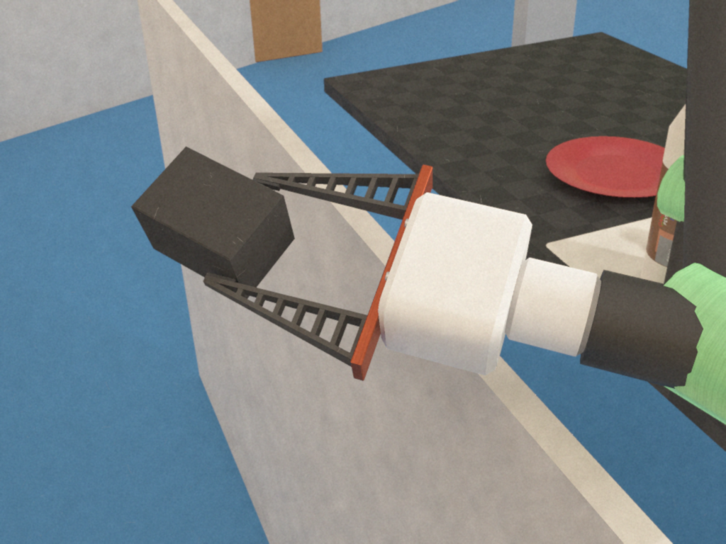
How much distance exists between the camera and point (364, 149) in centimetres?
275.7

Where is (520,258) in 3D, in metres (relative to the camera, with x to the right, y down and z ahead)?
(0.080, -0.007, 0.422)

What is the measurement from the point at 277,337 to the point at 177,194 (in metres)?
0.526

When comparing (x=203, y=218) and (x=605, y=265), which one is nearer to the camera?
(x=203, y=218)

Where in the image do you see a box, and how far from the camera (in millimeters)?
(215,219), 448 millimeters

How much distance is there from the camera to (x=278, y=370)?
39.65 inches

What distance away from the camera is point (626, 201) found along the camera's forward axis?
3.690ft

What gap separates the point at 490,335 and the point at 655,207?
1.889 feet

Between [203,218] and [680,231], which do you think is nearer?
[203,218]

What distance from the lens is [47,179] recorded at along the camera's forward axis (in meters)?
2.620

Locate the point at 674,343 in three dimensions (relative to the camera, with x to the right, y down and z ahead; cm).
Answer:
(14.8, 3.4, 39.5)

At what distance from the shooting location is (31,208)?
2.458m

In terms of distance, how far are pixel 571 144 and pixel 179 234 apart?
3.015ft

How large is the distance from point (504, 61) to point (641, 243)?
695mm

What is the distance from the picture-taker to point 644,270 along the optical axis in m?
0.948

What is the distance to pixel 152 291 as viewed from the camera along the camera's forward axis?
2075 mm

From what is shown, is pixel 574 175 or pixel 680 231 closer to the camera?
pixel 680 231

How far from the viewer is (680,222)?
806 mm
